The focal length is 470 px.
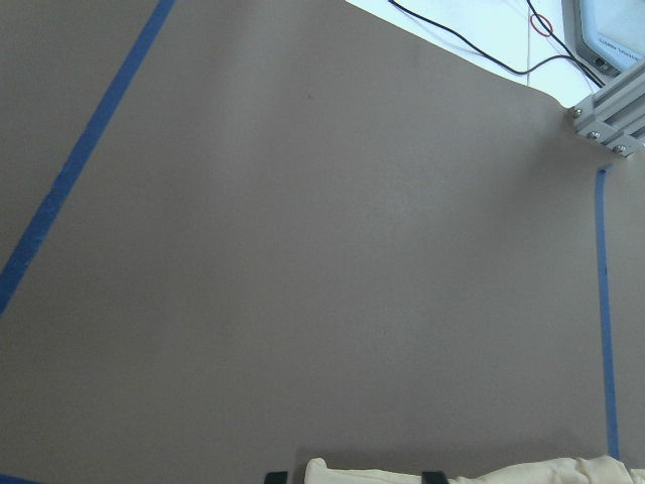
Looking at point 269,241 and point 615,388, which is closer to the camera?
point 269,241

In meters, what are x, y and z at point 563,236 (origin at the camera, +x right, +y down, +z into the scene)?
(0.203, -0.007, 0.396)

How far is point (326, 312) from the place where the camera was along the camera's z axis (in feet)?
0.968

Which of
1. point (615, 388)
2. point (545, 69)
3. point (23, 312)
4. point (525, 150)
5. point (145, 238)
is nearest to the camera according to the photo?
point (23, 312)

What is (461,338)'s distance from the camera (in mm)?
322

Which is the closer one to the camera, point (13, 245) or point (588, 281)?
point (13, 245)

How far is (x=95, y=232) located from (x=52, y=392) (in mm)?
87

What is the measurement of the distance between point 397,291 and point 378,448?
0.100m

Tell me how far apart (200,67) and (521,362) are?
30.9 cm

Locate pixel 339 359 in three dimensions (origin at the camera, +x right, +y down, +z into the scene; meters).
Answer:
(0.010, 0.070, 0.286)

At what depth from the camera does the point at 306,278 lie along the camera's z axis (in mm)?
300

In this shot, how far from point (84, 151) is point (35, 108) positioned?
0.128 ft

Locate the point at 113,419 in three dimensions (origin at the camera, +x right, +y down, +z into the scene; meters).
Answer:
(-0.105, 0.088, 0.234)

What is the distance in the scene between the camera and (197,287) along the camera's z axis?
273mm

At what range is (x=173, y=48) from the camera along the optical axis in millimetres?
329

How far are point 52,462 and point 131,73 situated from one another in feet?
0.770

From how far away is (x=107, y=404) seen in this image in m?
0.236

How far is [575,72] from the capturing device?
2.230 feet

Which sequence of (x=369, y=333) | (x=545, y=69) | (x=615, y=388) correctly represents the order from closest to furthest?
1. (x=369, y=333)
2. (x=615, y=388)
3. (x=545, y=69)

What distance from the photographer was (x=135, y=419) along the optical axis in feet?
0.779

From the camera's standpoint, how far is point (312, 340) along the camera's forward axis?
0.285 metres

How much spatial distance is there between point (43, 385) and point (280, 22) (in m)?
0.304

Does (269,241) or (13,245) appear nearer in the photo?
(13,245)
